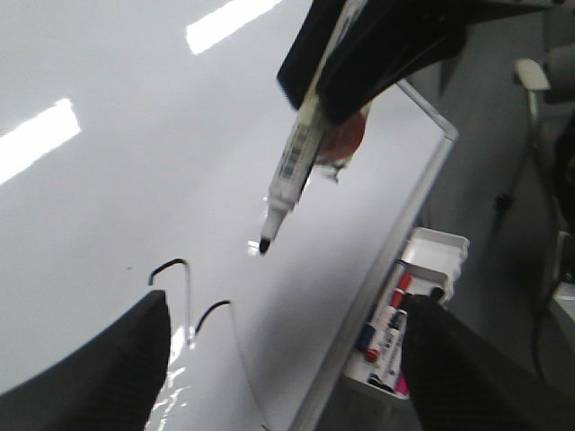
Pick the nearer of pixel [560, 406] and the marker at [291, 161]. pixel [560, 406]
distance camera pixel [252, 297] 36.9 cm
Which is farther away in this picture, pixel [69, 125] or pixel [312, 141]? pixel [69, 125]
